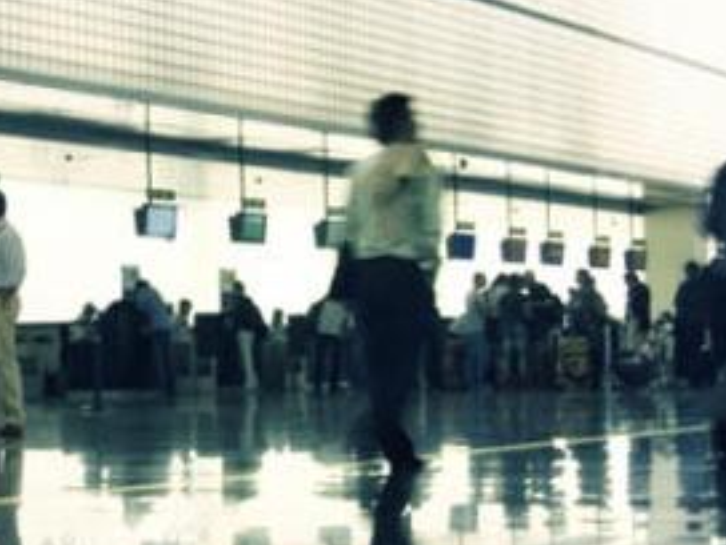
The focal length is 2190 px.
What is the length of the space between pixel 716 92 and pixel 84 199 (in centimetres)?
998

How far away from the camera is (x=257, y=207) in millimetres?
28034

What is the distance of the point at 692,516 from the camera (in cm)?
761

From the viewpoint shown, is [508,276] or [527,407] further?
[508,276]

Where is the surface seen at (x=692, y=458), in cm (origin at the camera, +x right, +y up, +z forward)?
(168, -95, 1123)

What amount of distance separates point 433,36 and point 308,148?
3.63 meters

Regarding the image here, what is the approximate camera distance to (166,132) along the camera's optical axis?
27.2 m

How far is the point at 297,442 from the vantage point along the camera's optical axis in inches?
565

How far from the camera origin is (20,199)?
2957cm

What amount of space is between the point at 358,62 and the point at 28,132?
4246 millimetres

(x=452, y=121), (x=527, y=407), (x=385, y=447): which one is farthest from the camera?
(x=452, y=121)

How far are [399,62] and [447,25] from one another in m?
1.31

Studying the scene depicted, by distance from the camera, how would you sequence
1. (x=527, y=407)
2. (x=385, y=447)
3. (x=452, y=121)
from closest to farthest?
(x=385, y=447) < (x=527, y=407) < (x=452, y=121)

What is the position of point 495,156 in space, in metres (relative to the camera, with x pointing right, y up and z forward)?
(1.65, 1.45, 27.45)

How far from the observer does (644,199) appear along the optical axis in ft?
118

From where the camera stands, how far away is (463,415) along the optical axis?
18828 millimetres

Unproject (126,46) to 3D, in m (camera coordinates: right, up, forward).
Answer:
(-2.25, 2.15, 20.87)

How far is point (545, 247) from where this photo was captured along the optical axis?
34.6 metres

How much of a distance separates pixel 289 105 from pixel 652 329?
10.7 meters

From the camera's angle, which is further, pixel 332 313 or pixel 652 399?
pixel 332 313

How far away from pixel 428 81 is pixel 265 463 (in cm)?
1445

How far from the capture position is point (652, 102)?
31.7 meters

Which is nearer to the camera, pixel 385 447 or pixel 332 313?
pixel 385 447
